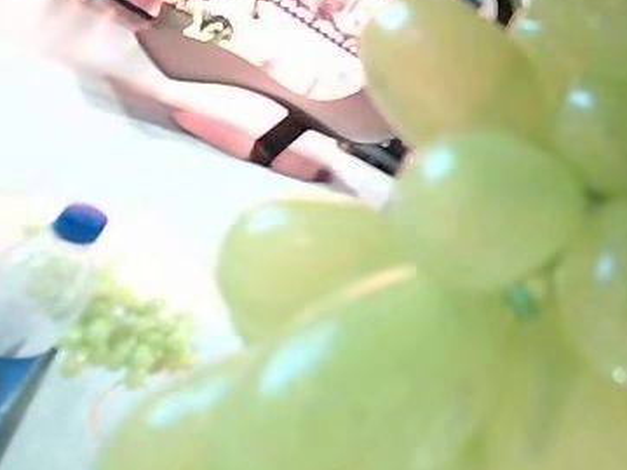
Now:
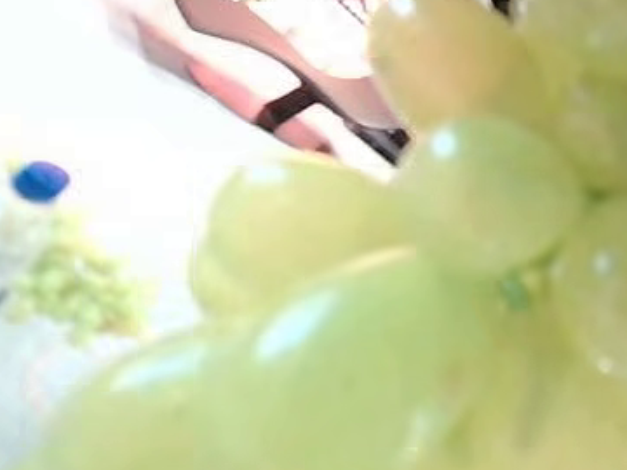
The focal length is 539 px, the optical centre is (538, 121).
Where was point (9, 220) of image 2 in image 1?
[54, 269]
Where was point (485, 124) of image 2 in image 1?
moved
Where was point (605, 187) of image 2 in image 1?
moved
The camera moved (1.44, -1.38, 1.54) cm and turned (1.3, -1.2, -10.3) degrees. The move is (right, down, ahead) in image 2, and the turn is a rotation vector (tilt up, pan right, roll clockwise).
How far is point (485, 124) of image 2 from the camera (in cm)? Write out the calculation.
Same point in image 1: it moved, so can't triangulate
Depth ≈ 6.6 cm
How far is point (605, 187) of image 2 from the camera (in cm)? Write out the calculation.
Same point in image 1: it moved, so can't triangulate
Depth ≈ 6.3 cm
